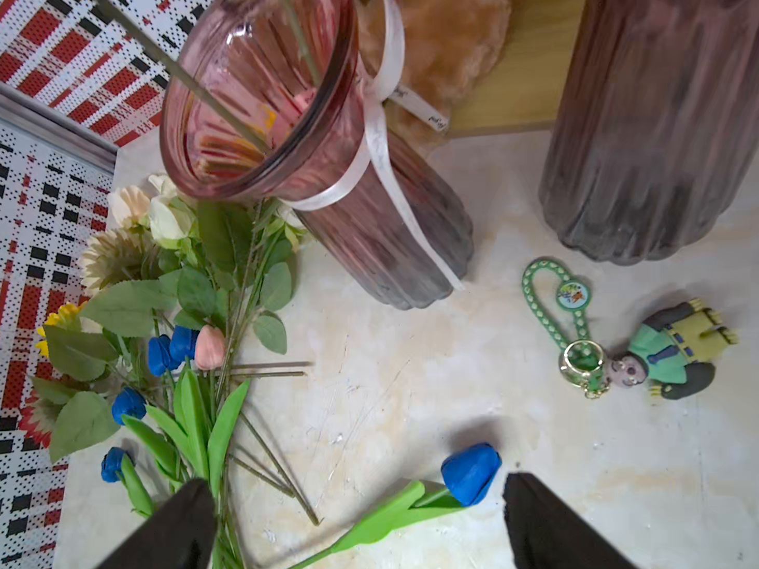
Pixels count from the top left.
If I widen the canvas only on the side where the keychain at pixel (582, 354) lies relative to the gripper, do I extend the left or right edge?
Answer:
right
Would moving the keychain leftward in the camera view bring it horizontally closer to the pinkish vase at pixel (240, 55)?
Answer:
yes
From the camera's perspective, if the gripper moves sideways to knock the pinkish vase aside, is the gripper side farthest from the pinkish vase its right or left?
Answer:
right
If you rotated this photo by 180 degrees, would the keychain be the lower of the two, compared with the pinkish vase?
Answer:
no
